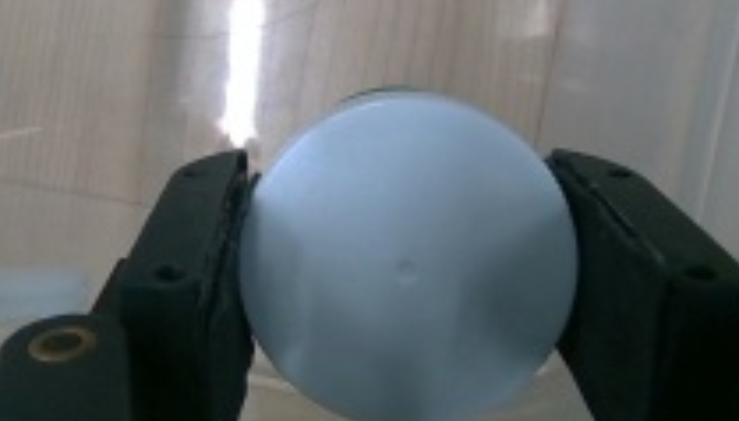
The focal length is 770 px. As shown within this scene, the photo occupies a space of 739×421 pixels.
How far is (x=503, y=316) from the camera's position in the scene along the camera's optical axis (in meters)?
0.088

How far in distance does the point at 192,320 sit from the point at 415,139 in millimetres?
31

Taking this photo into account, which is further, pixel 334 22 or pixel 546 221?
pixel 334 22

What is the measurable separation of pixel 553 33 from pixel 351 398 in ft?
0.428

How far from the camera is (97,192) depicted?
19.8 centimetres

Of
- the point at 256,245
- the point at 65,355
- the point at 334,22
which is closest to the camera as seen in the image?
the point at 65,355

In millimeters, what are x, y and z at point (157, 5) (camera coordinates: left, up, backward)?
(54, 52, -189)

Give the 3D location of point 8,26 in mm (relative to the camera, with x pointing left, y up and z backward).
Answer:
(93, 47, -190)

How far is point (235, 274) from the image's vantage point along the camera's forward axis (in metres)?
0.086

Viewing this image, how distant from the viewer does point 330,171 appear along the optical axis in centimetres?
8.5

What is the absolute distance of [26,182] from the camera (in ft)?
0.647

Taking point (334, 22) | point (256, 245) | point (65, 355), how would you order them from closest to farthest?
1. point (65, 355)
2. point (256, 245)
3. point (334, 22)

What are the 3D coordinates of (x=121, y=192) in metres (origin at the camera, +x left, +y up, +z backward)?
(0.065, 0.005, -0.198)

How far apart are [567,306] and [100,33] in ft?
0.483

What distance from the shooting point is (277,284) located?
0.087m

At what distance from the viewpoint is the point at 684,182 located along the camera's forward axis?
7.79 inches

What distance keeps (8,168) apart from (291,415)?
10.0cm

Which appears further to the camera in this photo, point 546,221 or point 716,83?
point 716,83

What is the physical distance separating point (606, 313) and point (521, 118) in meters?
0.115

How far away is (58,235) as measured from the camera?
0.200 meters

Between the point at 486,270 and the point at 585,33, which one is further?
the point at 585,33

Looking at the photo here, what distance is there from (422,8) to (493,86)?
0.026 metres

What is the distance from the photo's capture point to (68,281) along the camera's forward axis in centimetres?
20.1
